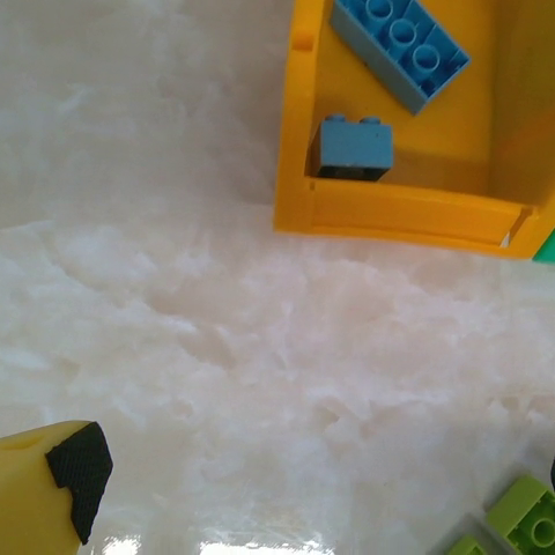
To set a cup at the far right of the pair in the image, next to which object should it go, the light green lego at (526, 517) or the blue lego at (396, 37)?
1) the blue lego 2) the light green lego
2) the light green lego
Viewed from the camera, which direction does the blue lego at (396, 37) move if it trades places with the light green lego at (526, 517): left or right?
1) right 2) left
1) right
